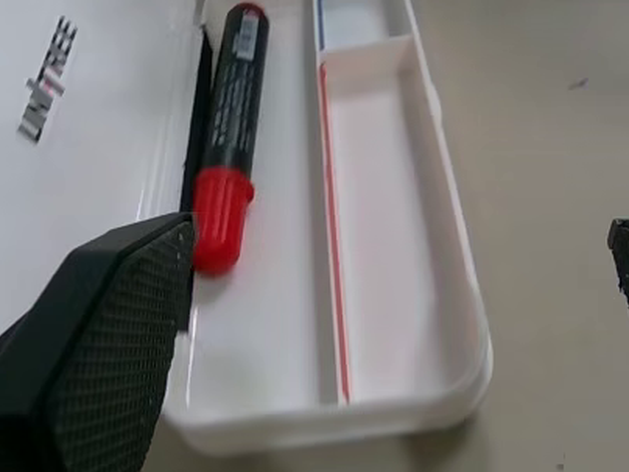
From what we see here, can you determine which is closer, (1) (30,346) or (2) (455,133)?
(1) (30,346)

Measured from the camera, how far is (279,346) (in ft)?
0.583

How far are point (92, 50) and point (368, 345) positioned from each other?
0.440 feet

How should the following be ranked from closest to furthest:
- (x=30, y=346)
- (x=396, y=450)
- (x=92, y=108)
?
(x=30, y=346)
(x=396, y=450)
(x=92, y=108)

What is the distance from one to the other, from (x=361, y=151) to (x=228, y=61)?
0.213 ft

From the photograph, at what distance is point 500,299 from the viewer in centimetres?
17.7

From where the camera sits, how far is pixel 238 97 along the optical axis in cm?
21.9

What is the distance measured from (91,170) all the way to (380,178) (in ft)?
0.293

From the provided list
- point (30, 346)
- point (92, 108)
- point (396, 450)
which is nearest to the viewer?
point (30, 346)

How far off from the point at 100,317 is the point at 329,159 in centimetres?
14.2

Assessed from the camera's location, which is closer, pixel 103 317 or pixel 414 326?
pixel 103 317

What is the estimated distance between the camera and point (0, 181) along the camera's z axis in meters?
0.163

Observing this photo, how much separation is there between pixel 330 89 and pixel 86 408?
178mm

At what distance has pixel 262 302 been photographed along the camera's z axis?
187 millimetres

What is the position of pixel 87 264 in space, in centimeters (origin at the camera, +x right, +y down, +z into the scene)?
(-2.8, 0.3, 7.9)

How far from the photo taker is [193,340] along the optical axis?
18.4 centimetres

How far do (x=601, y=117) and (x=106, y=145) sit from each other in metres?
0.167

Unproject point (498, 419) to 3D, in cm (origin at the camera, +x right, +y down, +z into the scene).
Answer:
(4.8, 4.8, 16.0)

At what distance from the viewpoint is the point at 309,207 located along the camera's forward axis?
204 mm

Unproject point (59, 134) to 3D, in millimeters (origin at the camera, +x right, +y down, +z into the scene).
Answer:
(-74, -30, 184)

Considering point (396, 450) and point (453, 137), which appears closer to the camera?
point (396, 450)

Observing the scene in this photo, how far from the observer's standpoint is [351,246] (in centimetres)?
18.8

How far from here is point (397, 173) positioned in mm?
201
